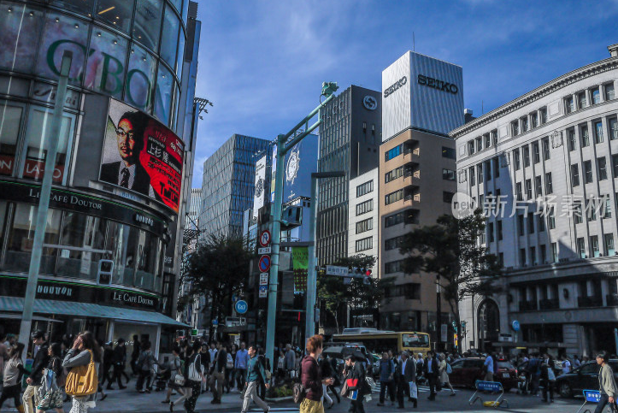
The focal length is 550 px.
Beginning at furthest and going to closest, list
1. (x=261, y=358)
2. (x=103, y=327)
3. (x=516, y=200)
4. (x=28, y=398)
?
(x=516, y=200)
(x=103, y=327)
(x=261, y=358)
(x=28, y=398)

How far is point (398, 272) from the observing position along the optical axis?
2943 inches

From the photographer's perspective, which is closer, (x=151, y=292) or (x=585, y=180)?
(x=151, y=292)

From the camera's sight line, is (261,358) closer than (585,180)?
Yes

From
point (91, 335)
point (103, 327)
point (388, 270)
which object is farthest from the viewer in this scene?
point (388, 270)

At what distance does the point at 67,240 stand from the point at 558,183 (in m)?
46.1

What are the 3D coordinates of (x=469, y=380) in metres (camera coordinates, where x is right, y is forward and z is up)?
(7.77, 26.87, -8.39)

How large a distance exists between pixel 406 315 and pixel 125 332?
163ft

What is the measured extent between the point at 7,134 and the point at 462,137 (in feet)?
183

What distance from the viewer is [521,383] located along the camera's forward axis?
24.6 metres

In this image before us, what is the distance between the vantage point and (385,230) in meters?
79.0

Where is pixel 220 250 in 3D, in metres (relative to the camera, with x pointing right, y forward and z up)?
(-8.27, 51.71, -4.17)

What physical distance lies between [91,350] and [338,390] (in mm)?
16066

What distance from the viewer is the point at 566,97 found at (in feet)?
179

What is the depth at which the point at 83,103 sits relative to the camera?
26.1 metres

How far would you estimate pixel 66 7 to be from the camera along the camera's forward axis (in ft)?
86.1

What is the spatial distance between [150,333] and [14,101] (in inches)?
517

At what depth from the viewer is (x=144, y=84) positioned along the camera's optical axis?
95.2 ft

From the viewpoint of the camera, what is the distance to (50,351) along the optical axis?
34.9ft

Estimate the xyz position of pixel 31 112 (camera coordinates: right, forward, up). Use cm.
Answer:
(-1257, 2475, 426)

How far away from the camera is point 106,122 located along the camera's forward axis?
26274mm

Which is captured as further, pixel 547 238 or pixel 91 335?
pixel 547 238

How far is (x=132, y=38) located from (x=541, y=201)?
43.3 m
